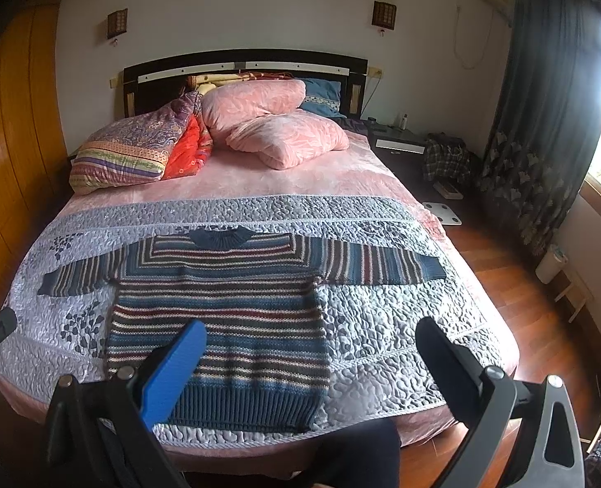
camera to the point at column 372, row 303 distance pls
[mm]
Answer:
581 mm.
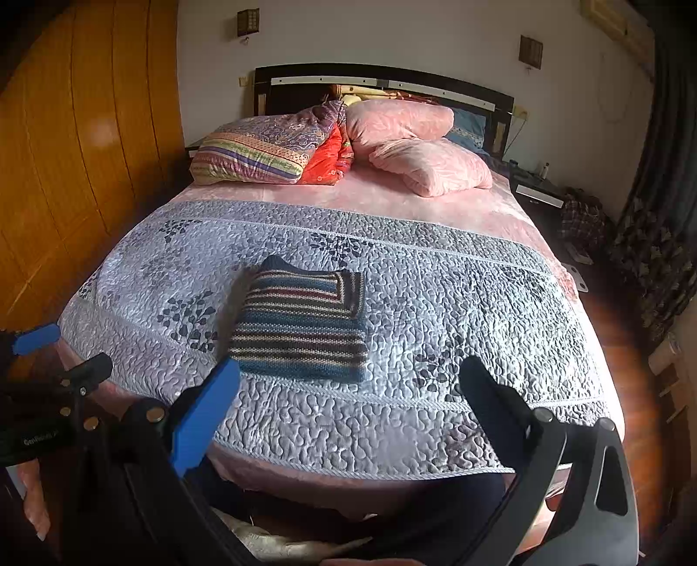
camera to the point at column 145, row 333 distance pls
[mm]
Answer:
480 mm.
